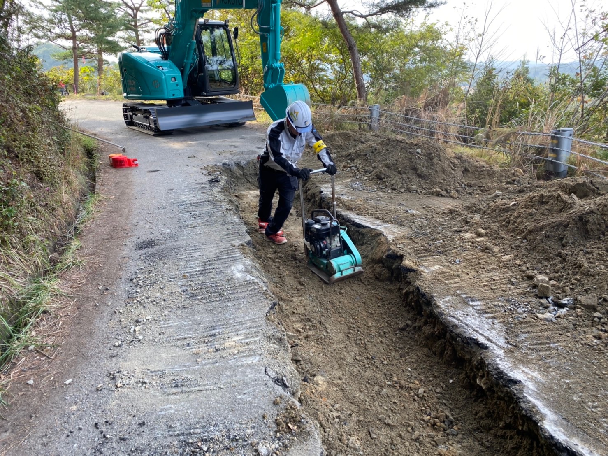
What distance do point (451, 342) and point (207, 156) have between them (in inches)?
256

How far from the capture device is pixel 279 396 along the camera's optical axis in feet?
9.09

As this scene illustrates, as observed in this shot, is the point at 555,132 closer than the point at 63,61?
Yes

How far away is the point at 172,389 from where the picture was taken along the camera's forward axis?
283 centimetres

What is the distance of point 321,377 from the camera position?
3369 mm

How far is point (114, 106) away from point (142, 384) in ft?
58.5

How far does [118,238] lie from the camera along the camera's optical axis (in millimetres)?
5039

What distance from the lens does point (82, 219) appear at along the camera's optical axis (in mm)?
5512

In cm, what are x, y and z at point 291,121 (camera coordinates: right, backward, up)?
(-13, -448, 117)

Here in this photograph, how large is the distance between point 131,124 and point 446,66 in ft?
36.2

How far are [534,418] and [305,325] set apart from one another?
6.73 feet

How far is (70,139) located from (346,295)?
20.3 ft

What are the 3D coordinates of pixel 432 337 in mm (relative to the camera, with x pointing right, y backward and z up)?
(1158, -3670, -990)

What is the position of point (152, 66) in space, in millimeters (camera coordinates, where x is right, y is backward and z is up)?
(-3796, -10172, 4053)

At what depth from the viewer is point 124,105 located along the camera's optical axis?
479 inches

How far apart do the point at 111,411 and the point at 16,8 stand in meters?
7.33

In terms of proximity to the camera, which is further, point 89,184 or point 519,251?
point 89,184

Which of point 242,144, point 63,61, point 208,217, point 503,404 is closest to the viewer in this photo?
point 503,404

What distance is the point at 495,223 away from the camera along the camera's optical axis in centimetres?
480

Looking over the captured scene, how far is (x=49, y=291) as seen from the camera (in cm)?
385

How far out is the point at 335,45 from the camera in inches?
572

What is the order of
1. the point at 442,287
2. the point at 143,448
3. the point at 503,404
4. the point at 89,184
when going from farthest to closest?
the point at 89,184 > the point at 442,287 > the point at 503,404 > the point at 143,448

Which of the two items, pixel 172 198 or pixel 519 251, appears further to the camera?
pixel 172 198
